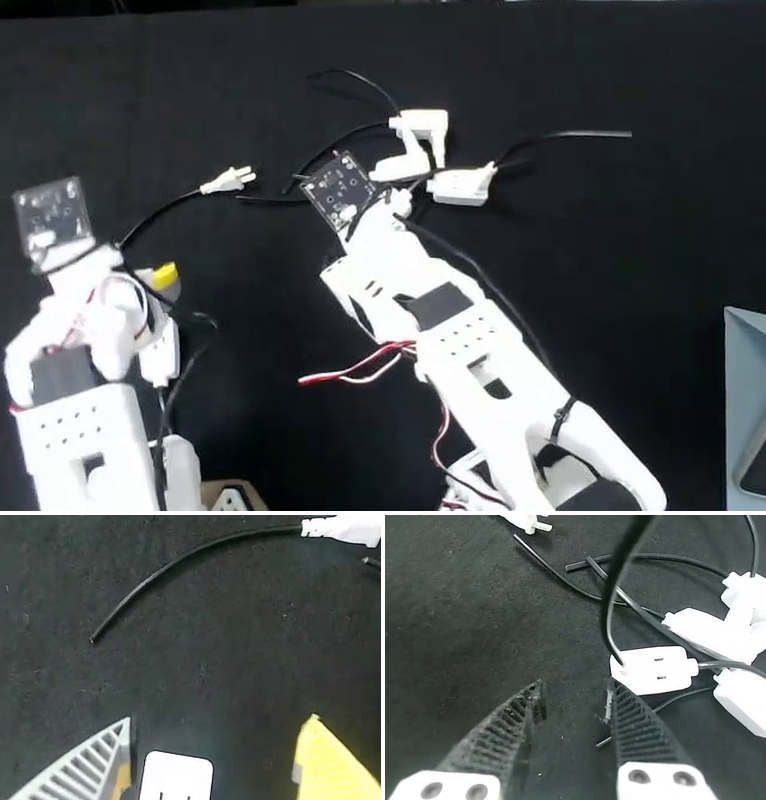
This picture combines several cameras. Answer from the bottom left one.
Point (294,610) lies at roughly 219 mm from the camera.
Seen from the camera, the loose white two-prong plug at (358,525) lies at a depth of 218 mm.
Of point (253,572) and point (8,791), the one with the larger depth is point (253,572).
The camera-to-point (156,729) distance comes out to 200 mm.
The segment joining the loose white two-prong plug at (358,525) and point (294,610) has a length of 52 mm.
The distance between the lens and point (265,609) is 218 mm.
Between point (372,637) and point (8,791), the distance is 192 mm.
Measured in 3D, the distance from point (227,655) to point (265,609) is 32 mm.
